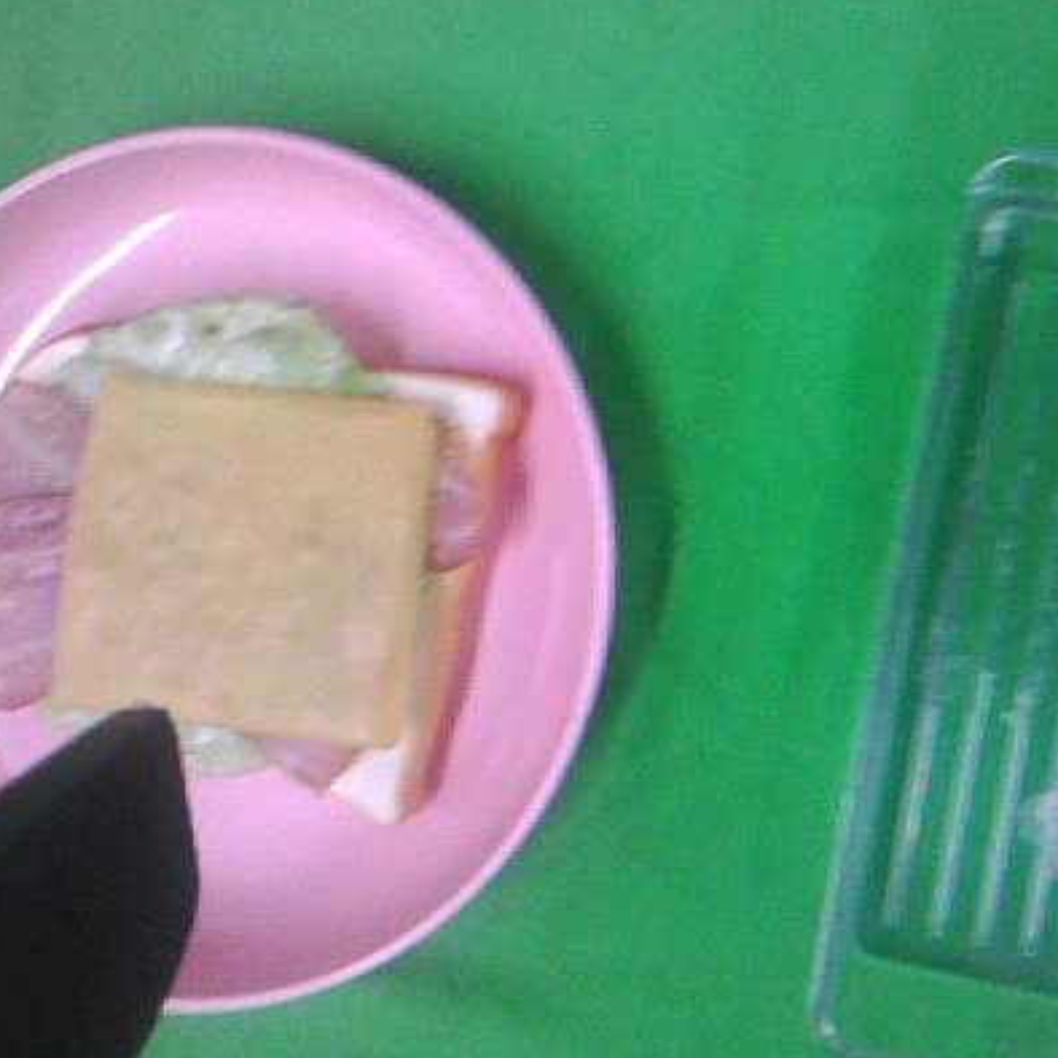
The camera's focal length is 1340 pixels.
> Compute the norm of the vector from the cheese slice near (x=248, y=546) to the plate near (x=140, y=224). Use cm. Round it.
About 9 centimeters.
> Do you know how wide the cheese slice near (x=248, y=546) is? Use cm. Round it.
About 9 centimeters.
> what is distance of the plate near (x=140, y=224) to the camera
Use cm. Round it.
About 35 centimeters.
